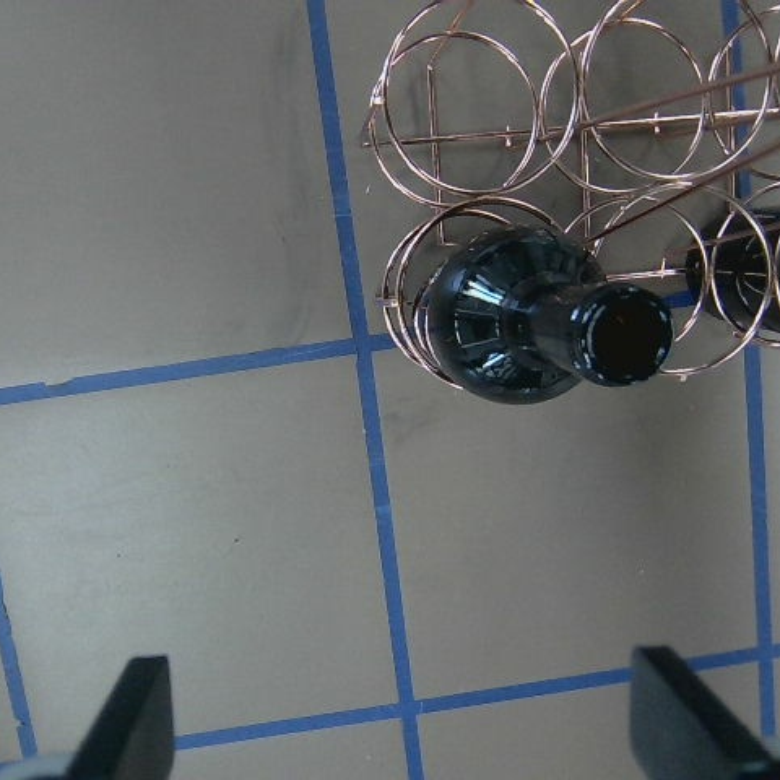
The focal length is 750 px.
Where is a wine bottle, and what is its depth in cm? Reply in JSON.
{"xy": [525, 317], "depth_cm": 25.3}
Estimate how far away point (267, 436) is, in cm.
45.6
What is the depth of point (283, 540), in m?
0.466
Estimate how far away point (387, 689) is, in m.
0.484
